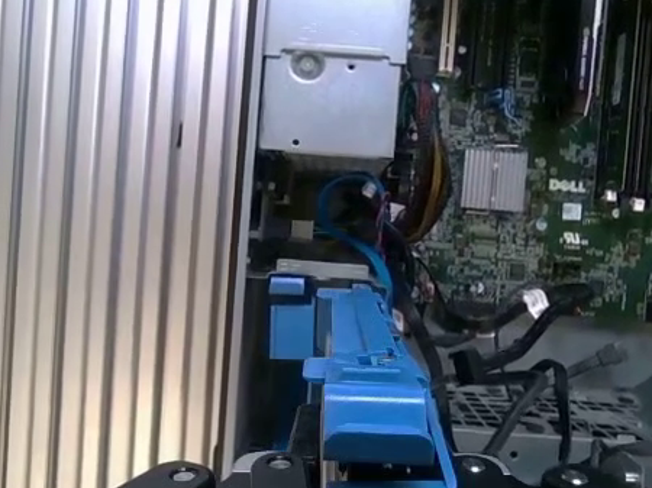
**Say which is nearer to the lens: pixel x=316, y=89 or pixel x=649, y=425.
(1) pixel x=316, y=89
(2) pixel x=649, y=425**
(1) pixel x=316, y=89

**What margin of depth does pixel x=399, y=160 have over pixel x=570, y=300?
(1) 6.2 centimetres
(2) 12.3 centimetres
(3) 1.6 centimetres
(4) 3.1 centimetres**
(2) 12.3 centimetres

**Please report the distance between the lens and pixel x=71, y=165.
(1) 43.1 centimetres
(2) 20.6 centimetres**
(1) 43.1 centimetres

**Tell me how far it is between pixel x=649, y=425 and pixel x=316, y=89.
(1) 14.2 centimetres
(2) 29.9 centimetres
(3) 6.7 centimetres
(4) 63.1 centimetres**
(2) 29.9 centimetres

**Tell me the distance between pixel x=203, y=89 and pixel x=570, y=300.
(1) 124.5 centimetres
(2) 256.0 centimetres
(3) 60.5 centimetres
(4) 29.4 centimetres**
(4) 29.4 centimetres

